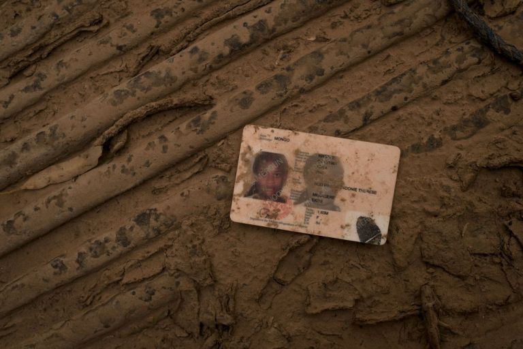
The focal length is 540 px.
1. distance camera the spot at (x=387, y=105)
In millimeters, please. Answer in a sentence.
Its depth is about 290 millimetres.
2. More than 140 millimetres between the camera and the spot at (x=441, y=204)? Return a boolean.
True
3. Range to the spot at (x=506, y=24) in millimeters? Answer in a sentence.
It's about 294 millimetres away.
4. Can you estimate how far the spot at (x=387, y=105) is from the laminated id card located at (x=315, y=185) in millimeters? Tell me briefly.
Best guess: 57 millimetres.
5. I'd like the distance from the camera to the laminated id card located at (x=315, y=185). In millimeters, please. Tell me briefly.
Approximately 293 millimetres.
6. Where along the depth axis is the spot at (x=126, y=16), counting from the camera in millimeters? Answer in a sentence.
I'd estimate 309 millimetres.
